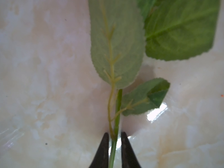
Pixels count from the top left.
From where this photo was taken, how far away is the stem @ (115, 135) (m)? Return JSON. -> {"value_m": 0.091}
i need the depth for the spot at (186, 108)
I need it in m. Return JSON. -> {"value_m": 0.081}
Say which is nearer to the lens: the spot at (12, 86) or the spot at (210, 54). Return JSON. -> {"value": "spot at (210, 54)"}
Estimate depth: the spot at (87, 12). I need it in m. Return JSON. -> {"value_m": 0.072}
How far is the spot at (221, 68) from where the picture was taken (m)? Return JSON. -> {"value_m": 0.072}
